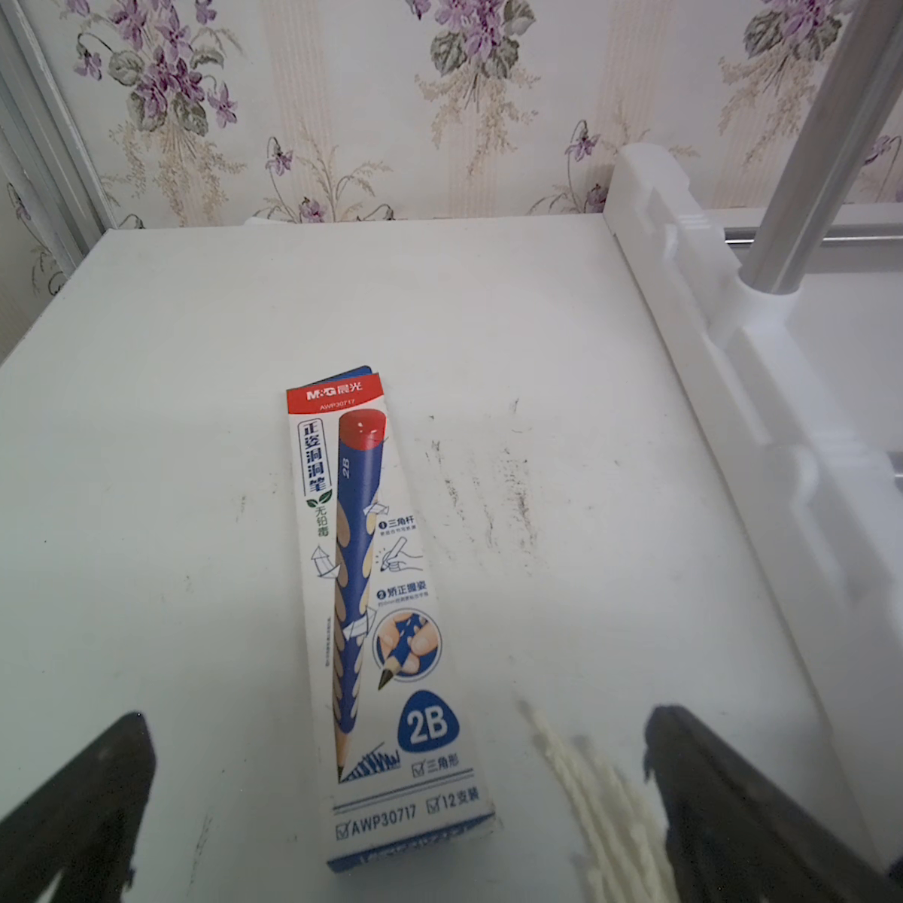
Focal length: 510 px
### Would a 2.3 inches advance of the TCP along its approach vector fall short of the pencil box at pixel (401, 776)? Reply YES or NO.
NO

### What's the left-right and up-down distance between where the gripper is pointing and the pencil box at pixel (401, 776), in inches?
0.0 inches to the left, 2.2 inches down

